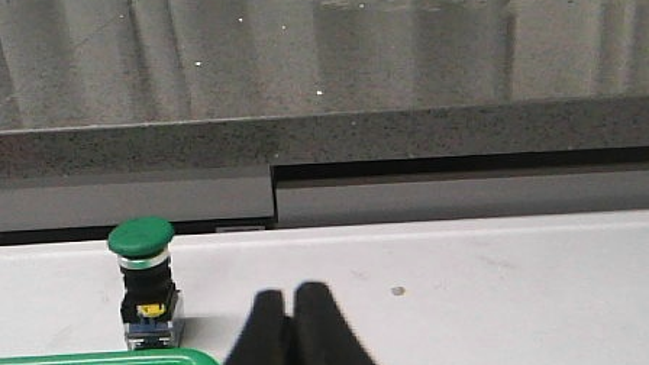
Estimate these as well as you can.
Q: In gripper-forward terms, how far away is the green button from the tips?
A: Roughly 26.8 cm
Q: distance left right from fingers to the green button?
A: 8.9 cm to the left
